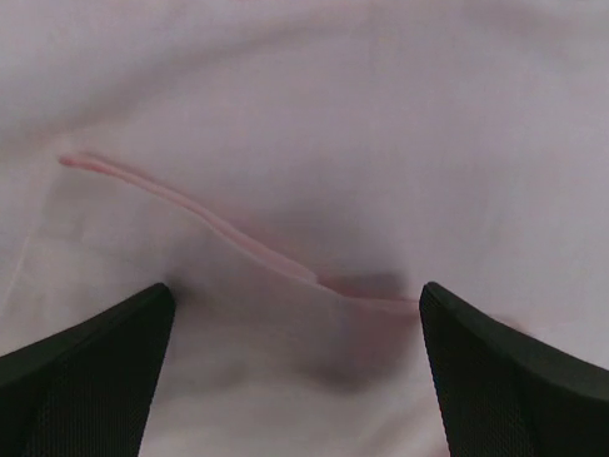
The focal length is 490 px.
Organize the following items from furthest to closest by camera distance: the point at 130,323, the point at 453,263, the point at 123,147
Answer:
the point at 453,263 → the point at 123,147 → the point at 130,323

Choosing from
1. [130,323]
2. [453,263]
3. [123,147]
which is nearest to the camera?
[130,323]

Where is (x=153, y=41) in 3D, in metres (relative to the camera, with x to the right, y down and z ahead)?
(-0.042, -0.052, 0.137)

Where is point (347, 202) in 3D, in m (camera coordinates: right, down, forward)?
(0.013, -0.008, 0.154)

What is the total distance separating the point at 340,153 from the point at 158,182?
5.6 cm

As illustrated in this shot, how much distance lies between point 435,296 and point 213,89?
8.6 centimetres

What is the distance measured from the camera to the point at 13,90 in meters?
0.136

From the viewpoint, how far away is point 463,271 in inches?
6.47

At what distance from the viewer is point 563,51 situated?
5.91 inches

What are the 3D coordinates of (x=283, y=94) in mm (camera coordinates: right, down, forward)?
(-6, -39, 144)

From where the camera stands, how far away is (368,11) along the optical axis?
0.463 ft

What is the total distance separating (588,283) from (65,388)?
166 millimetres

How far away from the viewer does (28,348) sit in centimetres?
9.5

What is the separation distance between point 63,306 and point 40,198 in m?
0.034

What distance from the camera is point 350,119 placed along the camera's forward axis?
148 mm

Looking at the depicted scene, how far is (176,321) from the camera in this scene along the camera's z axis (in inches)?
6.12

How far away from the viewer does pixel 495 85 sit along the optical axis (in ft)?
0.493

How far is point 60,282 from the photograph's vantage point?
5.93 inches

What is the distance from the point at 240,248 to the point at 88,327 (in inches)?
2.18

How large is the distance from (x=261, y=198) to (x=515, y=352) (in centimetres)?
8.7

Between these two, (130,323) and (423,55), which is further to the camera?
(423,55)

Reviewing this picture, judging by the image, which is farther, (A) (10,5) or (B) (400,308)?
(B) (400,308)

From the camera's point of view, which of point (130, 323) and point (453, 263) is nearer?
point (130, 323)
